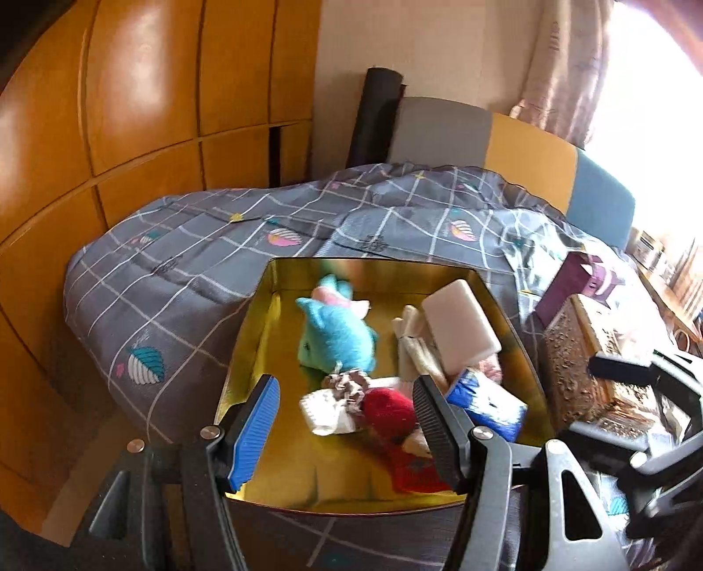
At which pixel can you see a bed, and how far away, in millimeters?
(175, 263), 399 millimeters
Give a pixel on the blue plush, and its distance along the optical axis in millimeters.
(336, 336), 224 millimeters
